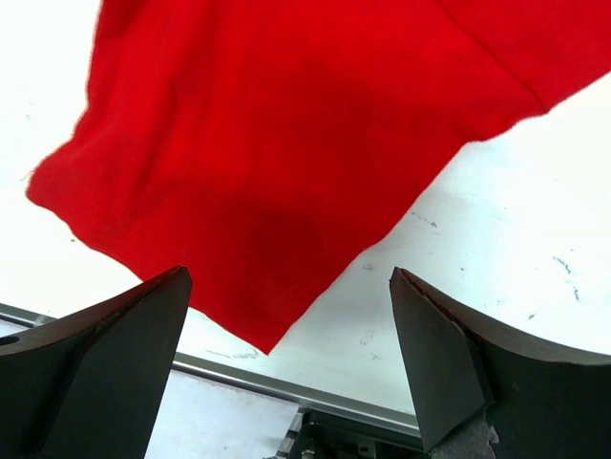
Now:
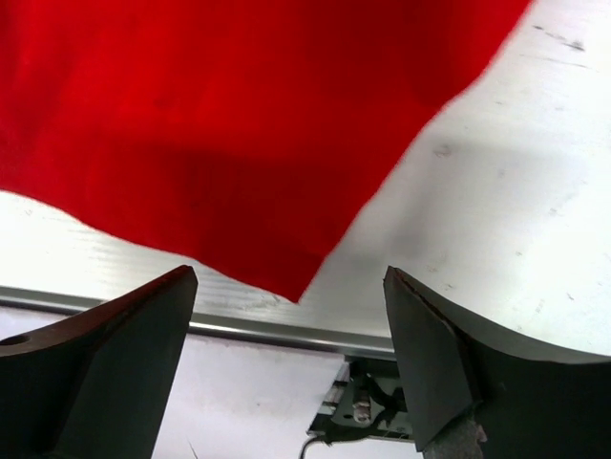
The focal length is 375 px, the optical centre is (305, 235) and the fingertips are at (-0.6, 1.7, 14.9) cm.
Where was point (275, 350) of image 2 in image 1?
[248, 394]
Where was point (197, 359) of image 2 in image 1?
[186, 395]
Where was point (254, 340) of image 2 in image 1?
[233, 384]
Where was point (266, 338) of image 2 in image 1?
[243, 383]
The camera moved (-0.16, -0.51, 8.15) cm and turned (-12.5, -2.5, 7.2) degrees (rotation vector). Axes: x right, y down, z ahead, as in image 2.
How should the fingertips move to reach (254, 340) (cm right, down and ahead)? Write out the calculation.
Same point in image 1: (233, 384)
Lens distortion: small
Without the rotation = (233, 384) rotated by (12.5, 2.5, -7.2) degrees = (267, 301)
Shift in y = 301 - 340 = -39 px
Pixels from centre = 301 - 235 = 66 px
Depth = (focal length * move down - pixels from centre * move ahead) / shift = (375 * (-0.51) - 66 * 8.15) / (-39) = (-191.25 - 537.9) / (-39) = -729.15 / (-39) = 18.7 cm
Right of the camera = (x - centre x) * depth / focal length = (254 - 305) * 18.7 / 375 = -2.5 cm
Down from the camera = (y - centre y) * depth / focal length = (340 - 235) * 18.7 / 375 = 5.2 cm
Offset = (right, down, depth) - fingertips = (-2.5, 5.2, 18.7) - (-0.6, 1.7, 14.9) = (-1.9, 3.5, 3.8) cm
Is that point where the fingertips would close? no
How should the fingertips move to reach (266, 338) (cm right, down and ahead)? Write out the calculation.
Same point in image 1: (243, 383)
Lens distortion: small
Without the rotation = (243, 383) rotated by (12.5, 2.5, -7.2) degrees = (276, 299)
Shift in y = 299 - 338 = -39 px
Pixels from centre = 299 - 235 = 64 px
Depth = (focal length * move down - pixels from centre * move ahead) / shift = (375 * (-0.51) - 64 * 8.15) / (-39) = (-191.25 - 521.6) / (-39) = -712.85 / (-39) = 18.3 cm
Right of the camera = (x - centre x) * depth / focal length = (266 - 305) * 18.3 / 375 = -1.9 cm
Down from the camera = (y - centre y) * depth / focal length = (338 - 235) * 18.3 / 375 = 5.0 cm
Offset = (right, down, depth) - fingertips = (-1.9, 5.0, 18.3) - (-0.6, 1.7, 14.9) = (-1.3, 3.3, 3.4) cm
Is that point where the fingertips would close? no
